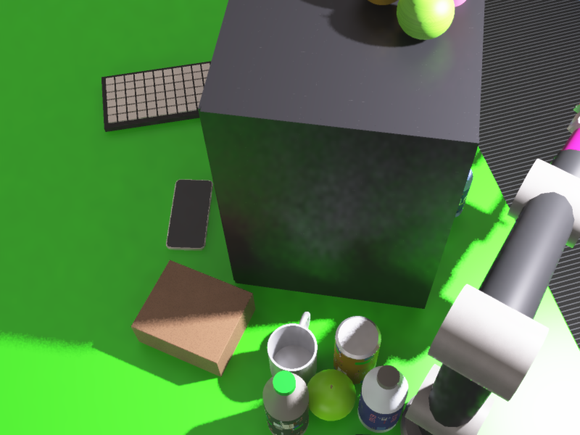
Measured from the camera, the phone at 190,214 is one hundred thirty-one centimetres away.
The bottle at 382,398 is at a depth of one hundred one centimetres.
Along the camera's viewing axis, point 276,238 is one hundred nine centimetres out.
The camera is separated from the keyboard at 153,96 by one hundred forty-four centimetres.
By my estimate, point 431,257 is one hundred seven centimetres from the camera.
The depth of point 157,122 is one hundred forty-two centimetres.
The direct distance between point 426,378 and the phone at 190,214 works out to fifty-three centimetres.
